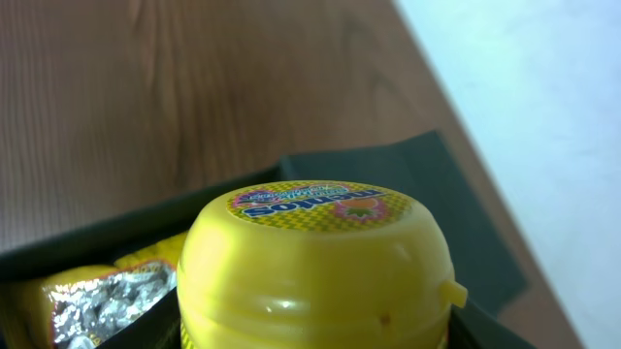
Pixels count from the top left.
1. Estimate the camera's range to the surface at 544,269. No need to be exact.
approximately 38 centimetres
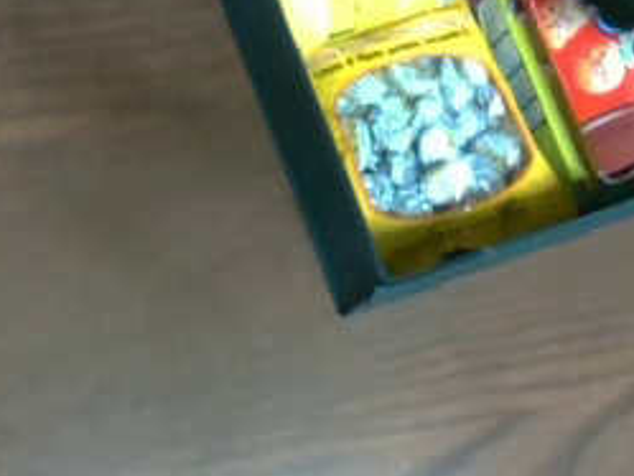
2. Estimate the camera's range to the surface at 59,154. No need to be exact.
approximately 39 centimetres
